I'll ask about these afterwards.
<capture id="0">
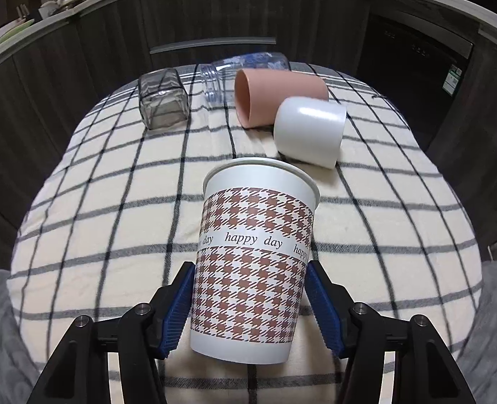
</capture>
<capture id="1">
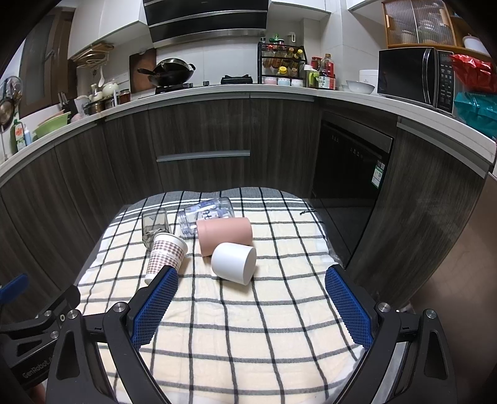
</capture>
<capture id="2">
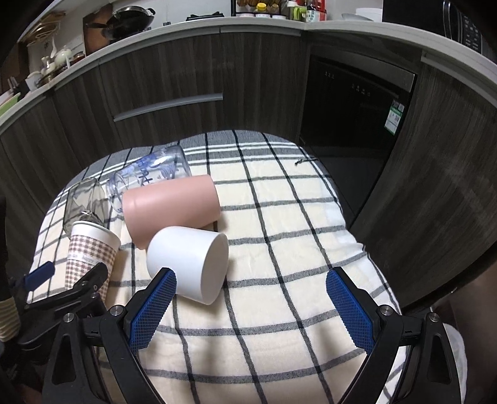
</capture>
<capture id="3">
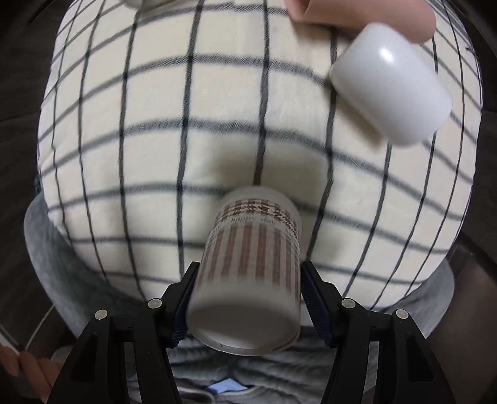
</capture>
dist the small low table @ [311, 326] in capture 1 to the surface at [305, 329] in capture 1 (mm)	10
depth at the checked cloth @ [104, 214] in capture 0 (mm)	187
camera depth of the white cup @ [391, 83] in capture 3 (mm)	63
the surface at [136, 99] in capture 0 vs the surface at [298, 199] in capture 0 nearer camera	surface at [298, 199] in capture 0
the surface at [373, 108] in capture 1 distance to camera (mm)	467
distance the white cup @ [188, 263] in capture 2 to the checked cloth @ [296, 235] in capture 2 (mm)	140
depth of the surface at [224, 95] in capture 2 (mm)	831
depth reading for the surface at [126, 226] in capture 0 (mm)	180
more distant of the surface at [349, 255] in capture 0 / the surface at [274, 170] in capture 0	surface at [349, 255] in capture 0
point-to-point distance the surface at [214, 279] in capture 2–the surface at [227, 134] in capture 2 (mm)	326
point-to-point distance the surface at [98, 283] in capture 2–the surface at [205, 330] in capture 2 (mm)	111
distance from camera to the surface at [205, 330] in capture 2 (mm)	156
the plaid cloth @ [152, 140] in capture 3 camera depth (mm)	130
